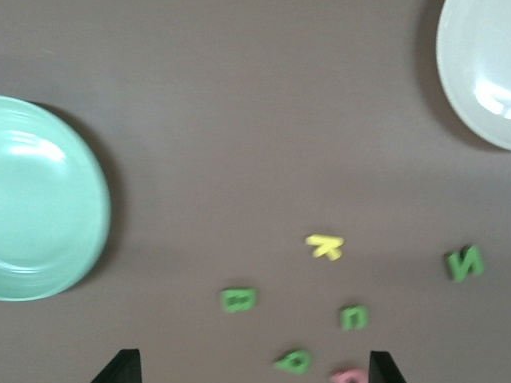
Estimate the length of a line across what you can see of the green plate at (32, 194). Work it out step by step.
True size ≈ 18.9 cm
Edge pixels: (33, 104), (33, 299)
Size in the image = 299 - 104 = 195 px
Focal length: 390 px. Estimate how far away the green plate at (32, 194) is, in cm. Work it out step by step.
Depth = focal length · true size / size in the image = 390 · 18.9 / 195 = 37.8 cm
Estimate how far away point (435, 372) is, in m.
0.431
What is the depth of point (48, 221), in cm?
39.0
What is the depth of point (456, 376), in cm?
43.2
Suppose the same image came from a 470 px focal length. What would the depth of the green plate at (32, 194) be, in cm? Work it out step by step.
Depth = focal length · true size / size in the image = 470 · 18.9 / 195 = 45.6 cm
